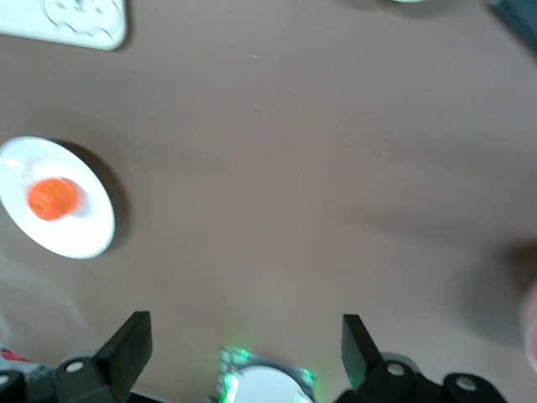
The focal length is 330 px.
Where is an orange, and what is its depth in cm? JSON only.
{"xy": [53, 198], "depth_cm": 51.9}
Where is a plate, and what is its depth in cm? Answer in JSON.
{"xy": [85, 238], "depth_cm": 59.8}
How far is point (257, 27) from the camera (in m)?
0.401
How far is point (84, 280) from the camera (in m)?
0.674
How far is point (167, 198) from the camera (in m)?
0.541
